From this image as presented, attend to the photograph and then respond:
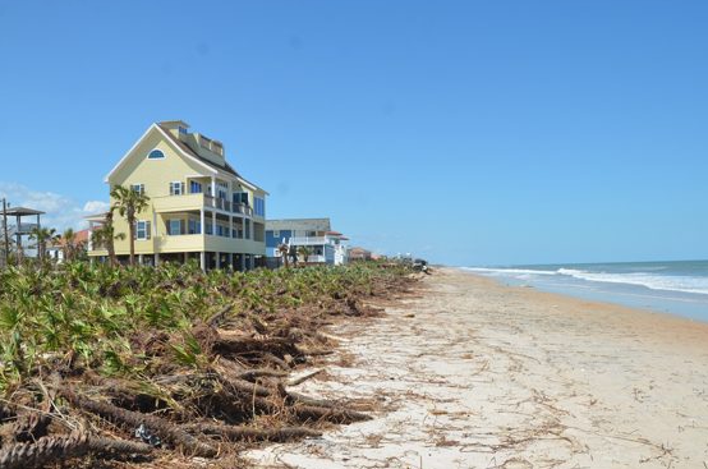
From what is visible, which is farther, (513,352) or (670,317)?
(670,317)

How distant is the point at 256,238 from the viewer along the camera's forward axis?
160ft

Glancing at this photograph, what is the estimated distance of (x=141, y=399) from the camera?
4582 mm

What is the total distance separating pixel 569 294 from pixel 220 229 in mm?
25033

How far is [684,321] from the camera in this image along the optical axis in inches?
697

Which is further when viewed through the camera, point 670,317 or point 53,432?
point 670,317

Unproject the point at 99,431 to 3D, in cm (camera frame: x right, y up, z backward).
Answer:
(-185, -143, -390)

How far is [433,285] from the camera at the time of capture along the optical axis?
136 ft

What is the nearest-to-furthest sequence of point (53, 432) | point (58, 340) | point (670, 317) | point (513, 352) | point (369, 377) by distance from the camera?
point (53, 432) < point (58, 340) < point (369, 377) < point (513, 352) < point (670, 317)

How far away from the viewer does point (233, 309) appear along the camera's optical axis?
8.51 m

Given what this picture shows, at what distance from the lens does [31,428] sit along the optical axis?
135 inches

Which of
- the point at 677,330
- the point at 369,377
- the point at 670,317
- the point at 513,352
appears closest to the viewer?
the point at 369,377

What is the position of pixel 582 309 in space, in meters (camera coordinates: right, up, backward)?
(8.83, -2.94, -21.66)

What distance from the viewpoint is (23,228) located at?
55815mm

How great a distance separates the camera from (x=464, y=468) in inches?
162

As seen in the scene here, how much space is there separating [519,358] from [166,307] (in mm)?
5721

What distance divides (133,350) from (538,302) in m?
22.8

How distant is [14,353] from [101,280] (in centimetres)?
986

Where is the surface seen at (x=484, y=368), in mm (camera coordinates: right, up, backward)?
(1915, -1971, -8113)

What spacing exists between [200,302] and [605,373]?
20.1ft

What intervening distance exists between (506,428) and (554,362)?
4.28 metres

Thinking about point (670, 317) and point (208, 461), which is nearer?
point (208, 461)

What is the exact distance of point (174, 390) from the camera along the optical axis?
4.66 metres
